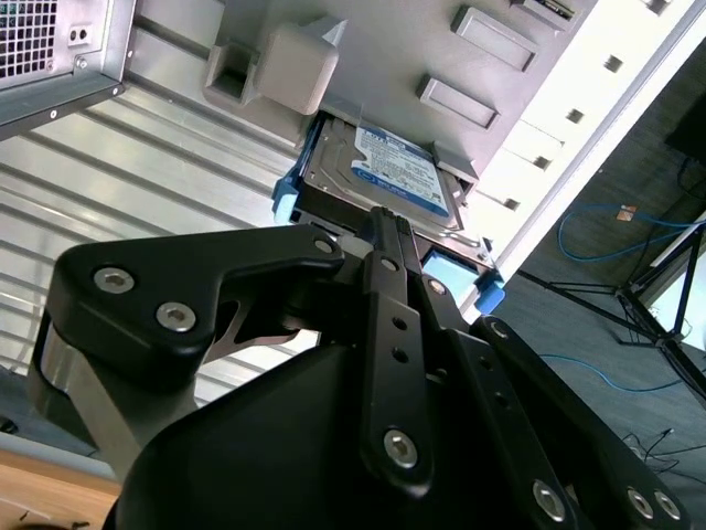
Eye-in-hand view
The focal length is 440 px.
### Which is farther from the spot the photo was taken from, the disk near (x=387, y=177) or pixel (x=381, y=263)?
I'd go with the disk near (x=387, y=177).

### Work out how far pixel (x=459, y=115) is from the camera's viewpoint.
It's 0.306 metres away.

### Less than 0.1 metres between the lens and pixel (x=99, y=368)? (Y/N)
Y.

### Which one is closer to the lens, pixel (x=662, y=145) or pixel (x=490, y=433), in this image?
Pixel (x=490, y=433) is nearer the lens.

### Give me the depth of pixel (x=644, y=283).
Pixel (x=644, y=283) sits about 1.217 metres away.

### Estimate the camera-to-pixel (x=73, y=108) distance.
It's roughly 0.264 metres from the lens.

